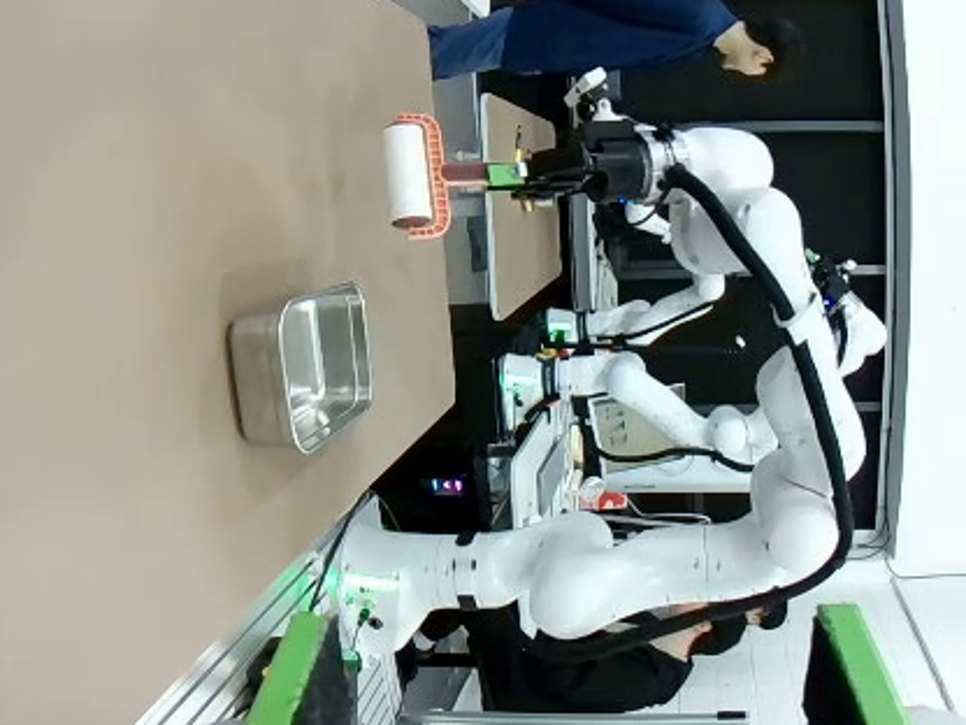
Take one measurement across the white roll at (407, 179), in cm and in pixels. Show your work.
Real size: about 10.8 cm
Opposite edges: (403, 123), (412, 227)
Size in the image = sqrt((412 - 403)^2 + (227 - 123)^2) = 104 px
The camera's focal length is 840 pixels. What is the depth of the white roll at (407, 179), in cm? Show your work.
Distance from the camera = focal length * real size / size in the image = 840 * 10.8 / 104 = 87.2 cm
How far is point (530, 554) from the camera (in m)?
1.16
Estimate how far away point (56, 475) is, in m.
0.43
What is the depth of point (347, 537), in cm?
119.6
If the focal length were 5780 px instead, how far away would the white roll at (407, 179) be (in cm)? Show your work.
Distance from the camera = focal length * real size / size in the image = 5780 * 10.8 / 104 = 600.2 cm
